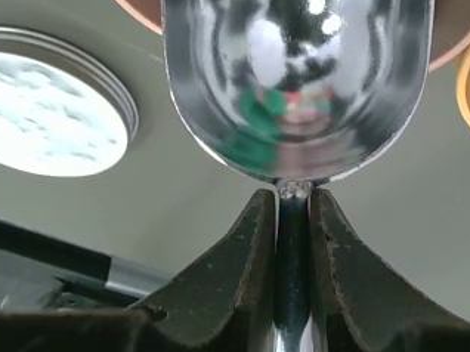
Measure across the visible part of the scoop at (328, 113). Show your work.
Actual size ≈ 5.3 cm
Opposite edges: (179, 113), (413, 113)
Size in pixels = 413 − 179 = 234 px
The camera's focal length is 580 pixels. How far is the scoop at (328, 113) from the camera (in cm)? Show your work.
Distance = focal length × actual size / size in pixels = 580 × 5.3 / 234 = 13.1 cm
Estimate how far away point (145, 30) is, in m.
0.213
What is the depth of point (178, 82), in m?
0.130
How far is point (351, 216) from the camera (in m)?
0.311
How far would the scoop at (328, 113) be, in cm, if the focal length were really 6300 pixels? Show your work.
Distance = focal length × actual size / size in pixels = 6300 × 5.3 / 234 = 142.7 cm
